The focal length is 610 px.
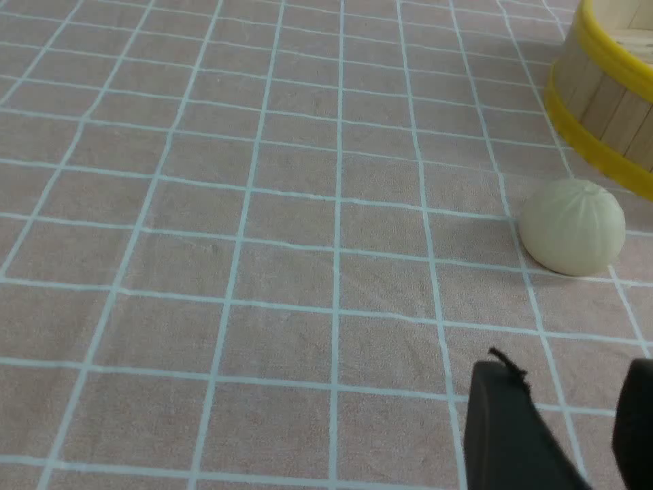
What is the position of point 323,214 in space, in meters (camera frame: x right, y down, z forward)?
(-0.002, -0.016, 0.321)

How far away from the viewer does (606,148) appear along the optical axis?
382mm

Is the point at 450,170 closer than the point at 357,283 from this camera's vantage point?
No

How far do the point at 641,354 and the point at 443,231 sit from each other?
10.9 centimetres

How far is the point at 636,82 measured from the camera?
355mm

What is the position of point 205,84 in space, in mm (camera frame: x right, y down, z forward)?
(-79, -104, 400)

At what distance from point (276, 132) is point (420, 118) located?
0.10m

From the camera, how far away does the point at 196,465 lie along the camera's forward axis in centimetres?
21.3

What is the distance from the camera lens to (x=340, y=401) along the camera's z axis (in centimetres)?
24.0

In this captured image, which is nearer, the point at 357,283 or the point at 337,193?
the point at 357,283

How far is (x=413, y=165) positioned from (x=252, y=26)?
0.19 m

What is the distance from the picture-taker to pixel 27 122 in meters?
0.34

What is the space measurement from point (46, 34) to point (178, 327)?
0.894 ft

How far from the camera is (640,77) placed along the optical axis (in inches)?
13.88

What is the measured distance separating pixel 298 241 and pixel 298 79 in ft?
0.53

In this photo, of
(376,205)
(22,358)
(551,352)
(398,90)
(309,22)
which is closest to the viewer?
(22,358)

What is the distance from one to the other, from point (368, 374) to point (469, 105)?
0.24m

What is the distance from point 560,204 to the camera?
0.978ft

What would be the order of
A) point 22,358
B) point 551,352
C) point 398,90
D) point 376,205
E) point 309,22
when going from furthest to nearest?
point 309,22, point 398,90, point 376,205, point 551,352, point 22,358

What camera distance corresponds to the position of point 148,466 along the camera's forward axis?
0.21 m

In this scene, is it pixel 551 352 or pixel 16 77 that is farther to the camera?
pixel 16 77

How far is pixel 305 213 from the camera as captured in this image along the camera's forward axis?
1.049 feet

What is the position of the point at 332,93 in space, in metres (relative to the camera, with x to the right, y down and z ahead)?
(0.004, -0.101, 0.412)
